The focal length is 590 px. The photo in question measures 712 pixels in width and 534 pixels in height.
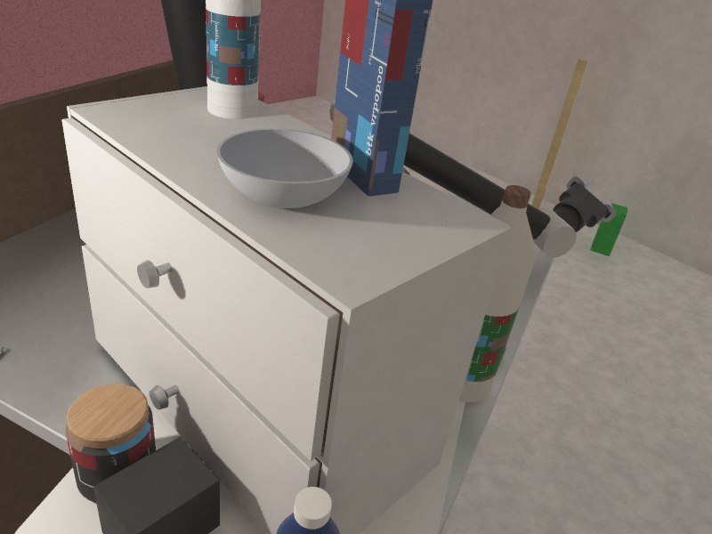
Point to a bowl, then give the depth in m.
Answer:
(284, 165), 0.582 m

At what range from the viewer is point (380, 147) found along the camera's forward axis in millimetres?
547

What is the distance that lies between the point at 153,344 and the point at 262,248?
284mm

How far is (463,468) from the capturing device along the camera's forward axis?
2.427ft

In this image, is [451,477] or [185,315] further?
[451,477]

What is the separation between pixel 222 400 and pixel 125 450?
0.370 ft

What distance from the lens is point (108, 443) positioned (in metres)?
0.59

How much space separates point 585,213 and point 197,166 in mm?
836

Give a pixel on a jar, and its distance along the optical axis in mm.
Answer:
(108, 433), 591 mm

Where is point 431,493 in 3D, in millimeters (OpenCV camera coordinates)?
(89, 269, 703)

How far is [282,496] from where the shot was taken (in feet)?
1.87

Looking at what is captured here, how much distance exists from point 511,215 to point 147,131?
42.5 centimetres

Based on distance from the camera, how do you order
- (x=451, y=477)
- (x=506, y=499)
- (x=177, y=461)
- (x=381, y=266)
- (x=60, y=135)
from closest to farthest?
(x=381, y=266)
(x=177, y=461)
(x=451, y=477)
(x=60, y=135)
(x=506, y=499)

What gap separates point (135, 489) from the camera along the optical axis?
0.57 meters

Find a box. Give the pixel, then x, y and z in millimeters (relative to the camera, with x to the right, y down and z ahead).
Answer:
(160, 495), at (-189, 221, 573)

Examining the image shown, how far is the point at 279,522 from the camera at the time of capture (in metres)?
0.59

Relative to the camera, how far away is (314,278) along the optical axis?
44.6 centimetres

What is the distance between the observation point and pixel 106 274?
722 millimetres

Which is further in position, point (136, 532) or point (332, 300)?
point (136, 532)

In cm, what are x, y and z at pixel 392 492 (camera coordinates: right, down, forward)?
(4.0, 25.3, 66.2)
